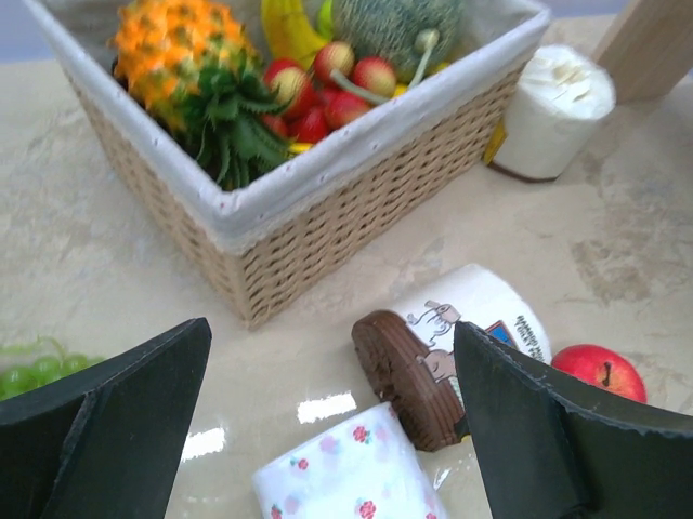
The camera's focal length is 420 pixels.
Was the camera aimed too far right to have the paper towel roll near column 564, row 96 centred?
No

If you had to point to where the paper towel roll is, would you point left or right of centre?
Right

